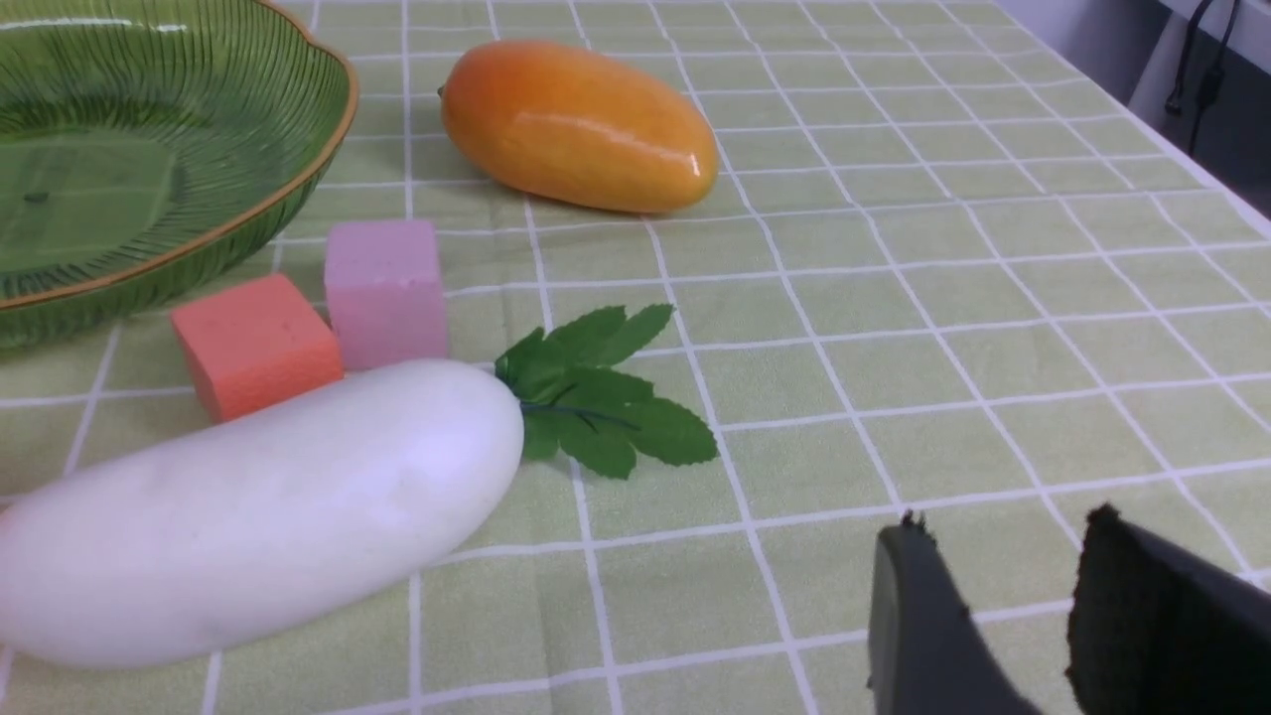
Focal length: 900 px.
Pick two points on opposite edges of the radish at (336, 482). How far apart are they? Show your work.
Actual size ≈ 5.3 cm
Edge pixels: (305, 393), (375, 592)
Apparent size = sqrt((375 - 305)^2 + (592 - 393)^2) = 211 px
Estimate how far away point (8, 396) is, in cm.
28.3
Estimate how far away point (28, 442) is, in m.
0.270
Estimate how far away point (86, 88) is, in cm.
40.5
